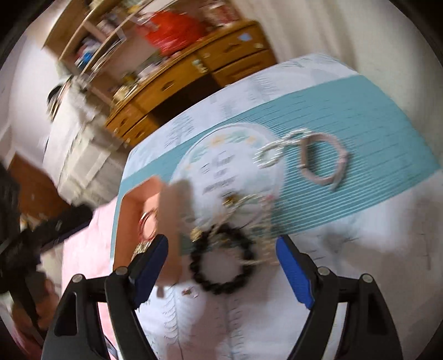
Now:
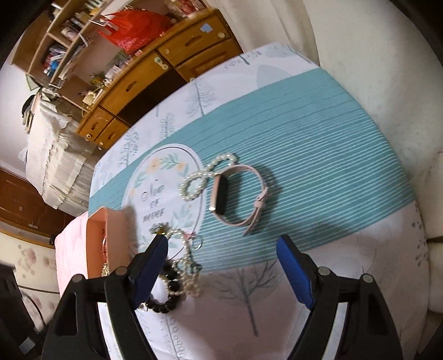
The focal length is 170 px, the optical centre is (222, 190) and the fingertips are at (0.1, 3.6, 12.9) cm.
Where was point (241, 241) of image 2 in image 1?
[326, 198]
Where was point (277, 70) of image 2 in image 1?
[328, 73]
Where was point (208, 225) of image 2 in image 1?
[291, 187]
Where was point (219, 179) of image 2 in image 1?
[305, 142]
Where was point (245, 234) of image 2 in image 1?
[330, 191]
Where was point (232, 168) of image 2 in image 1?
[312, 137]
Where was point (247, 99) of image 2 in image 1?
[308, 91]
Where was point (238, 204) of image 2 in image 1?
[319, 167]
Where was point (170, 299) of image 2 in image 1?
[243, 272]
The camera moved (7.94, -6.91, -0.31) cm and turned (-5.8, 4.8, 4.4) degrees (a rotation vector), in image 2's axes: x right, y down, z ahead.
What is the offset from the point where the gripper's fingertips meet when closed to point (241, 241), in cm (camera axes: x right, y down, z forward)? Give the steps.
Same point in image 1: (326, 198)
Lens distortion: significant, but it mostly cancels in the depth
Corrected for the turn = (326, 198) rotated by (5.8, -4.8, -4.4) degrees = (307, 174)
Parallax in y = 174 - 241 = -67 px
Pixels from centre = 174 - 190 = -16 px
Depth = (focal length · move down - pixels from centre · move ahead) / parallax = (170 · (-6.91) - (-16) · (-0.31)) / (-67) = (-1174.7 - 4.96) / (-67) = -1179.66 / (-67) = 17.6 cm
Right of the camera ≈ 2.0 cm
Down from the camera ≈ 5.4 cm
Offset = (right, down, depth) - fingertips = (2.0, 5.4, 17.6) - (0.1, 3.6, 12.9) = (1.9, 1.8, 4.7) cm
Between the fingers? no
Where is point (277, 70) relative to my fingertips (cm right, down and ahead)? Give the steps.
Same point in image 1: (328, 73)
Lens distortion: too large to triangulate
Estimated depth ≈ 21.8 cm
Right of the camera ≈ 9.2 cm
Down from the camera ≈ -19.9 cm
Offset = (right, down, depth) - fingertips = (9.2, -19.9, 21.8) - (0.1, 3.6, 12.9) = (9.1, -23.5, 8.9) cm
Between the fingers? no
